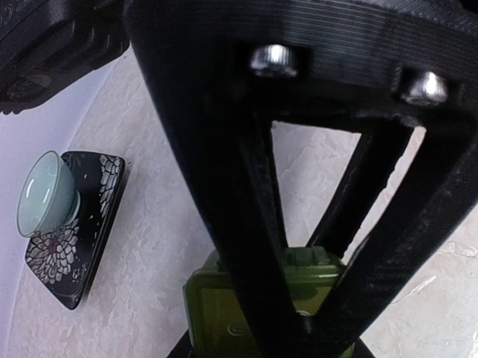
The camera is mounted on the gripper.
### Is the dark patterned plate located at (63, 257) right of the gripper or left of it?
left

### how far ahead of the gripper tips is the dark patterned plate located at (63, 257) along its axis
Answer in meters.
0.187

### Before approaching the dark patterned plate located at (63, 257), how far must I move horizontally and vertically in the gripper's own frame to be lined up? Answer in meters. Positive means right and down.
-0.272, 0.135

